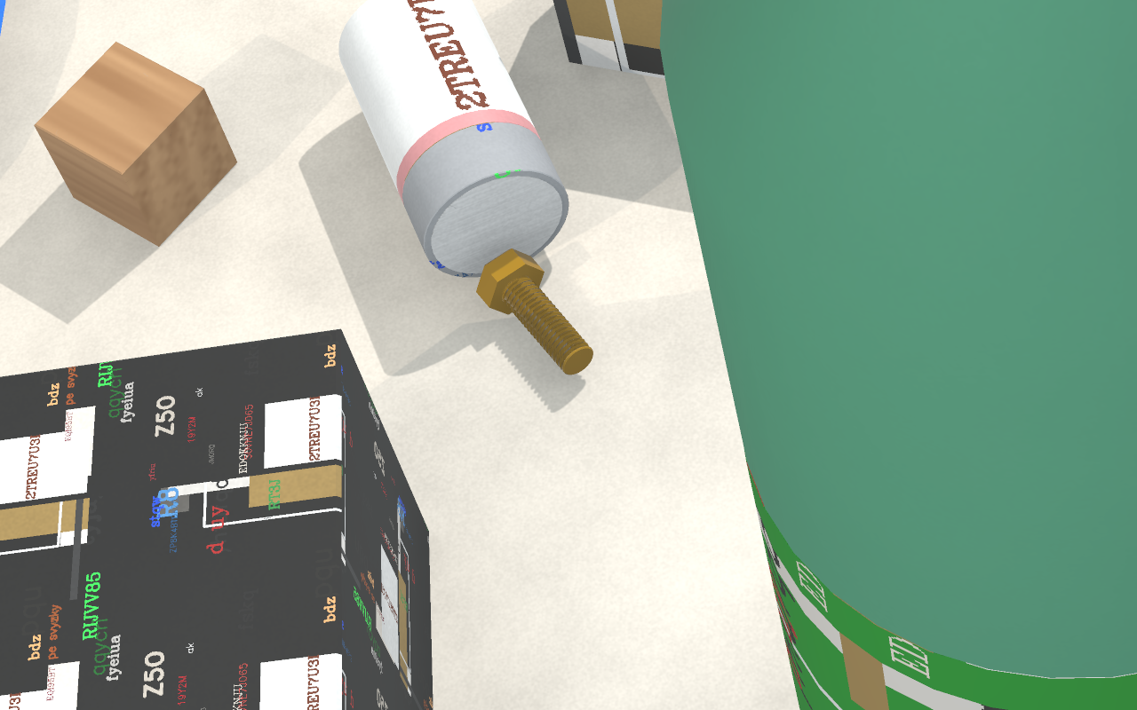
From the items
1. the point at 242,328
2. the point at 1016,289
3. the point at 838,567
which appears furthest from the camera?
the point at 242,328

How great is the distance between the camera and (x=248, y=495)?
1.469 feet

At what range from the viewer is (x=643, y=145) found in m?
0.574

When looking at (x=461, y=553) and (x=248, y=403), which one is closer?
(x=248, y=403)

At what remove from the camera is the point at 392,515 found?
1.605ft

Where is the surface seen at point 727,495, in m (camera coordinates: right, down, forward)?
(0.032, 0.029, 0.520)

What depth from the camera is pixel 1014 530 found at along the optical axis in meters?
0.289

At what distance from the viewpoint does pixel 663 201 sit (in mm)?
564

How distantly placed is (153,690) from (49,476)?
50mm

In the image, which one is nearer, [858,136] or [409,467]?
[858,136]

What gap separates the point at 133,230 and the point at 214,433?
5.46 inches

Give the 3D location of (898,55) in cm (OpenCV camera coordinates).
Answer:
(3.2, -2.9, 24.7)

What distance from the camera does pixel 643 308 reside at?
0.549 metres

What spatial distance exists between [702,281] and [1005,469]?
0.274 m

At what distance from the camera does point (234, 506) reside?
17.59 inches

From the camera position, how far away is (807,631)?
353 mm

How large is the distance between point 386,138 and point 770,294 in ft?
0.945
